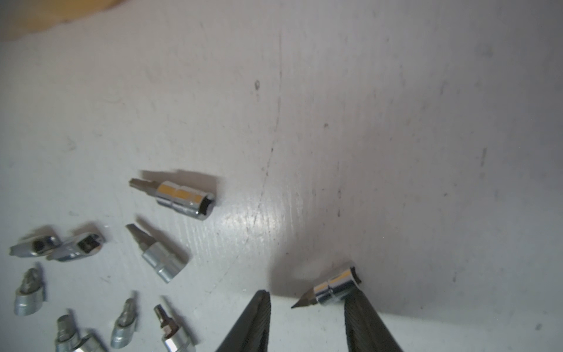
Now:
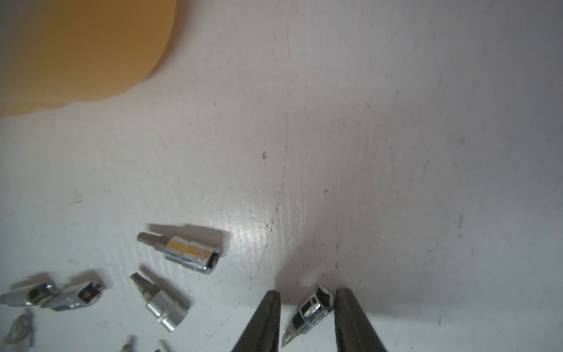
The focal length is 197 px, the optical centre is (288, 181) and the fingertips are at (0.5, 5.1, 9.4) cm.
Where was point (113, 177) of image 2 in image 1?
[103, 119]
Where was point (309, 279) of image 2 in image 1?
[309, 230]
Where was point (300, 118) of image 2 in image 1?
[295, 35]
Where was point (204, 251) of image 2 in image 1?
[196, 195]
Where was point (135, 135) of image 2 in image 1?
[120, 69]
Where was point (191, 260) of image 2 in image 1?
[182, 204]
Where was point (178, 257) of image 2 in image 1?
[169, 200]
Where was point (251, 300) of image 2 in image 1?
[248, 253]
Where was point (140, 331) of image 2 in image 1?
[142, 286]
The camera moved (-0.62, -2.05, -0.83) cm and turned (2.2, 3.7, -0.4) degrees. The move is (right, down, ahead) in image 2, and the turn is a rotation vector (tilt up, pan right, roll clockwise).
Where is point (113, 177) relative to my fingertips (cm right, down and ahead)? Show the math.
Same point in image 1: (103, 119)
Lens distortion: small
Corrected for the turn = (103, 119) rotated by (-2.2, -3.7, 0.4) degrees = (80, 122)
Parallax in y = 122 - 177 = -55 px
Pixels from centre = 122 - 181 = -59 px
Depth = (focal length * move down - pixels from centre * move ahead) / parallax = (197 * (-2.05) - (-59) * (-0.83)) / (-55) = (-403.85 - 48.97) / (-55) = -452.82 / (-55) = 8.2 cm
Right of the camera = (x - centre x) * depth / focal length = (113 - 288) * 8.2 / 197 = -7.3 cm
Down from the camera = (y - centre y) * depth / focal length = (177 - 181) * 8.2 / 197 = -0.2 cm
From the fingertips = (right, down, depth) - fingertips = (-7.3, -0.2, 8.2) - (0.5, 5.1, 9.4) = (-7.8, -5.3, -1.2) cm
Is that point where the fingertips would close? no
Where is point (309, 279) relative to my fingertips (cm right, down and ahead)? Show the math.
Same point in image 1: (309, 230)
Lens distortion: small, but non-square pixels can throw off triangulation
Depth ≈ 9.4 cm
Right of the camera ≈ 1.0 cm
Down from the camera ≈ 4.4 cm
From the fingertips = (right, down, depth) - fingertips = (1.0, 4.4, 9.4) - (0.5, 5.1, 9.4) = (0.5, -0.7, 0.0) cm
Is that point where the fingertips would close? yes
